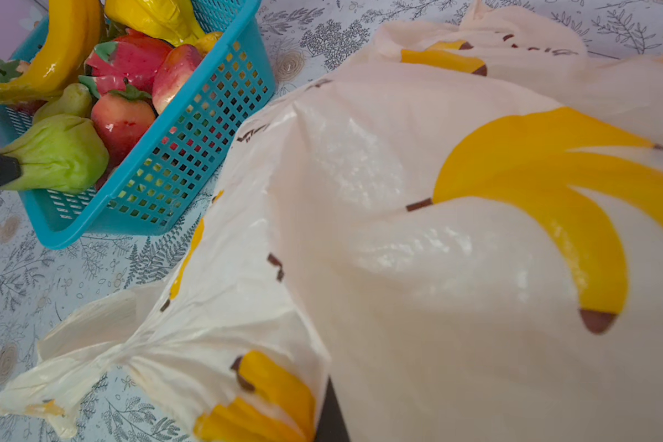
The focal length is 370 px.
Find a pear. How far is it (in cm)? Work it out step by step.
Position in the image: (59, 151)
Opposite edges: (52, 189), (55, 115)
Span in the image = √((55 - 52)² + (189 - 115)²) = 74 px
True span ≈ 6.4 cm
Distance = focal length × true span / span in the image = 370 × 6.4 / 74 = 32.0 cm
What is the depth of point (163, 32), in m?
0.39
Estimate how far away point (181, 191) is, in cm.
35.3
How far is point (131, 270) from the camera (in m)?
0.38
